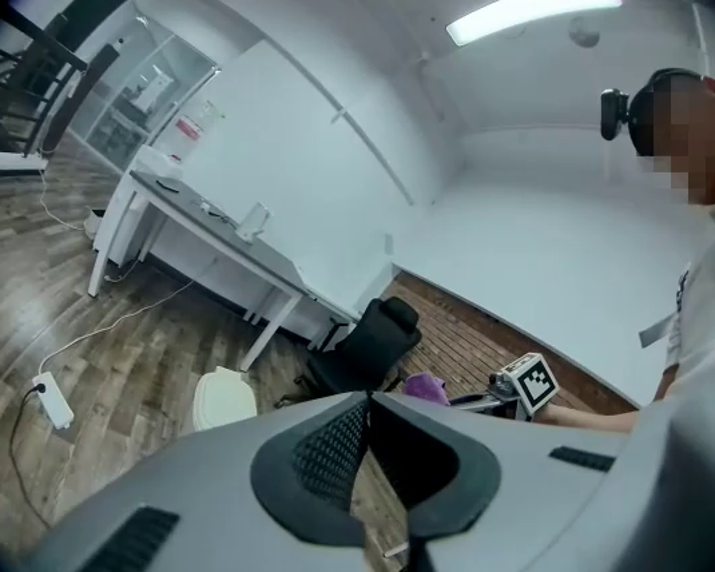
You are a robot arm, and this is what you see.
Between the point at column 472, row 205 and the point at column 202, row 167, which is at greater depth?
The point at column 472, row 205 is further away.
Give an estimate of the distance between the point at column 413, row 251 and the point at column 202, row 167. [meters] No need to be exact.
Somewhere around 2.1 m.
How far back from the lens is the point at column 385, row 199, in meters? No need to be exact.
The depth is 2.1 m.
The point at column 413, row 251 is how far from the camera, in meters? No need to be exact.
It's about 2.1 m away.
What distance separates the point at column 417, row 157 from the point at column 282, row 234, in meters? No need to be exact.
Around 1.7 m, point to point.
From the camera, how far is the point at column 412, row 238, in meters? No need to be exact.
About 2.2 m from the camera.
